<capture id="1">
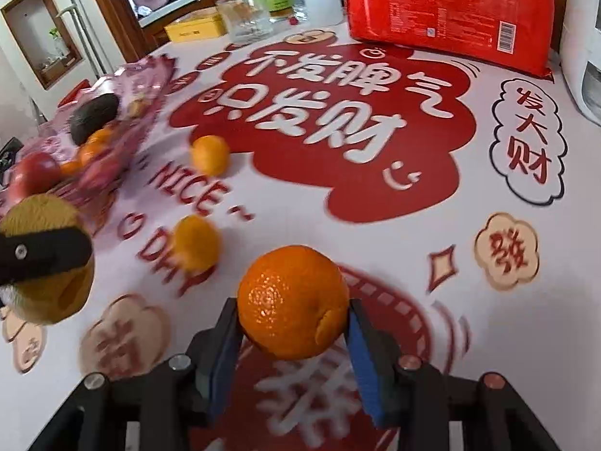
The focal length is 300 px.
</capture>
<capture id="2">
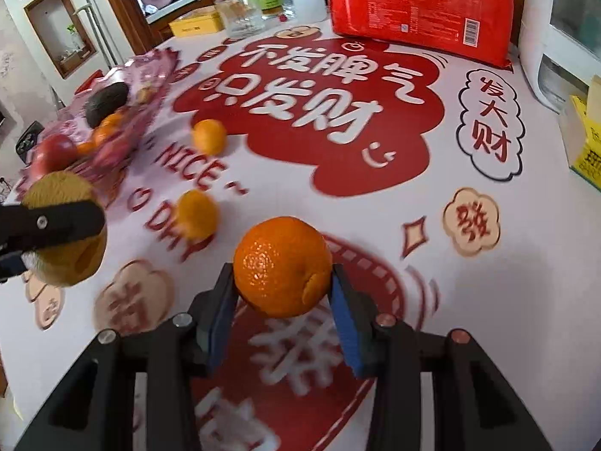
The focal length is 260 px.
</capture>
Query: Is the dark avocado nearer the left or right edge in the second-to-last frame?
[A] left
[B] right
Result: A
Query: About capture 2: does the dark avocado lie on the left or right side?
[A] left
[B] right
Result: A
